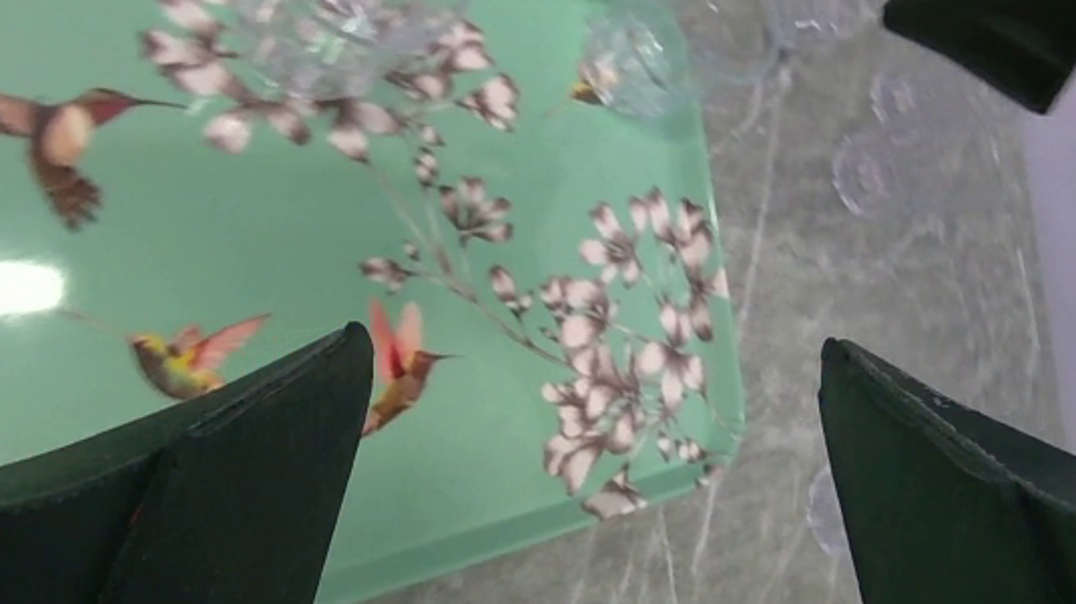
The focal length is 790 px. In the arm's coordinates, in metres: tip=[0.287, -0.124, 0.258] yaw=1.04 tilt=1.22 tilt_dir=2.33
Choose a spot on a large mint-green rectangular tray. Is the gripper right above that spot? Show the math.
Large mint-green rectangular tray: pixel (619, 406)
Spot straight below the gripper: (267, 405)
Gap right in the picture: about 0.187 m
Gap up in the picture: about 0.010 m
Picture right, in the arm's axes = (cos(yaw), sin(yaw)) = (cos(1.04), sin(1.04)) = (0.506, 0.862)
Picture up, in the arm's axes = (-sin(yaw), cos(yaw)) = (-0.862, 0.506)
Move = gap right * picture right + gap up * picture up = 0.187 * (0.506, 0.862) + 0.010 * (-0.862, 0.506) = (0.086, 0.166) m
Target = tip + move = (0.287, -0.124) + (0.086, 0.166) = (0.373, 0.042) m
Distance to move = sqrt(0.086^2 + 0.166^2) = 0.187 m
Lined up (within 0.02 m)? 0.187 >= 0.02, so no
